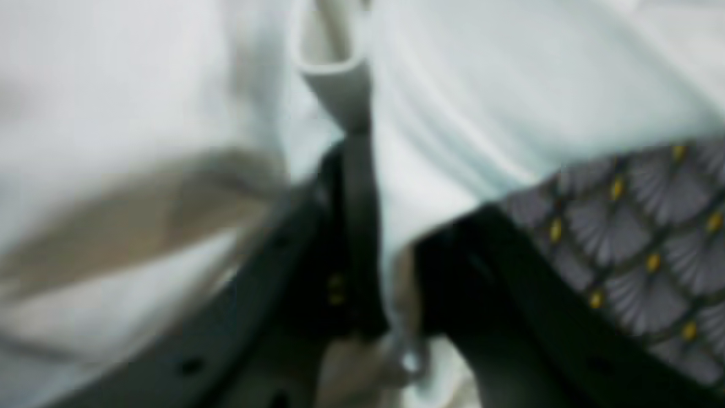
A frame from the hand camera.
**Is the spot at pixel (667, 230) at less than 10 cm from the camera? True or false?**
False

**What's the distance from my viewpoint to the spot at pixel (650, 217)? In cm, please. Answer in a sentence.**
Looking through the camera, the spot at pixel (650, 217) is about 15.5 cm away.

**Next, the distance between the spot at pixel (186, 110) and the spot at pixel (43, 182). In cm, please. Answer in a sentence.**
The distance separating the spot at pixel (186, 110) and the spot at pixel (43, 182) is roughly 3.7 cm.

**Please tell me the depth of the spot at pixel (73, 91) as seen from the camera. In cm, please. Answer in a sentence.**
In this image, the depth of the spot at pixel (73, 91) is roughly 11.9 cm.

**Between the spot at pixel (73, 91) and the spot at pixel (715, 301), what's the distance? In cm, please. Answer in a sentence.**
Measured point to point, the spot at pixel (73, 91) and the spot at pixel (715, 301) are 21.3 cm apart.

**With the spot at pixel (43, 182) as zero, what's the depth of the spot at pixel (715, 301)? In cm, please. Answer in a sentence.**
Behind the spot at pixel (43, 182), at a greater camera distance, sits the spot at pixel (715, 301), by 4.2 cm.

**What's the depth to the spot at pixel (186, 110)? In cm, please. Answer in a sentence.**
The scene depth at the spot at pixel (186, 110) is 11.9 cm.

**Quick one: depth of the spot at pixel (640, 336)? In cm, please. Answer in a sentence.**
The depth of the spot at pixel (640, 336) is 16.0 cm.

